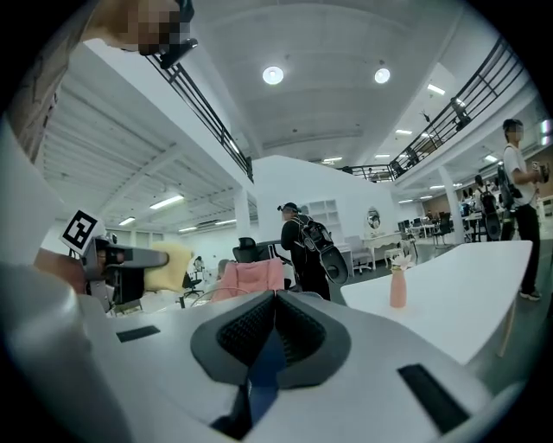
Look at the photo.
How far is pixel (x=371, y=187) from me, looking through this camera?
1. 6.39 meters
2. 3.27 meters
2. 3.27 meters

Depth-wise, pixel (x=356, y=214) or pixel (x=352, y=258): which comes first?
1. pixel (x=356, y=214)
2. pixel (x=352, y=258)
2. pixel (x=352, y=258)

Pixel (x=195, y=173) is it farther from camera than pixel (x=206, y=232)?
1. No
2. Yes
1. No

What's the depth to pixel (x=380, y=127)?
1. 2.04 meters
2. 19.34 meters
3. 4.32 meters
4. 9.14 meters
3. 4.32 meters

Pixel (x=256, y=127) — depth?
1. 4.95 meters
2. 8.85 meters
1. 4.95 meters

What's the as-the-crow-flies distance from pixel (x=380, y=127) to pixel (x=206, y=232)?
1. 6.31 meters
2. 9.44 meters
2. 9.44 meters

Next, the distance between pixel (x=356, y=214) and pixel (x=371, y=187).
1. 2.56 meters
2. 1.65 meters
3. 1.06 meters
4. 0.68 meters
3. 1.06 meters

